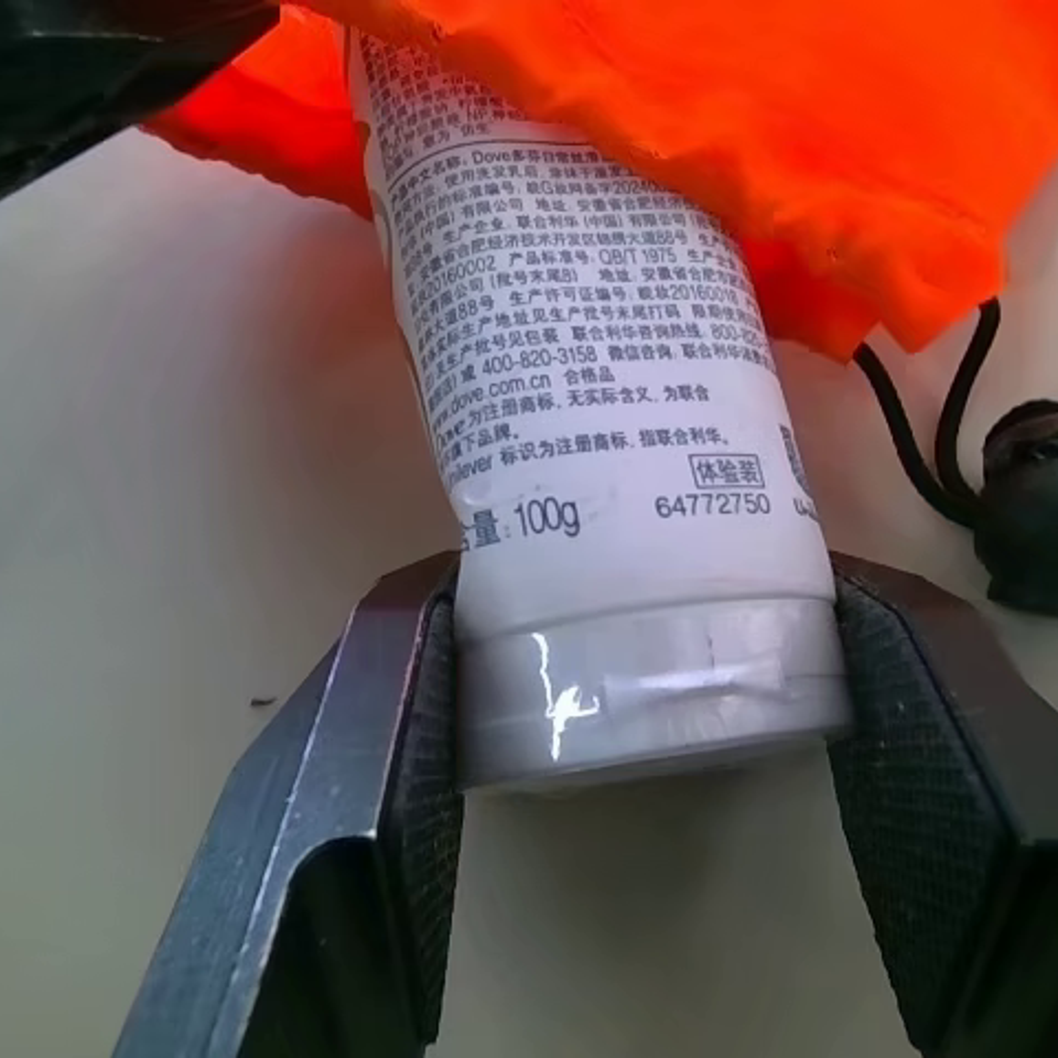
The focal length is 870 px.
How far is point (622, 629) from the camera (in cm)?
7.3
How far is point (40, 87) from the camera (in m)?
0.09
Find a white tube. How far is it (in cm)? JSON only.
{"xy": [585, 422], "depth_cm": 8.0}
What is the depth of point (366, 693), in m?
0.07
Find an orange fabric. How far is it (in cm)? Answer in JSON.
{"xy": [783, 133], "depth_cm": 10.1}
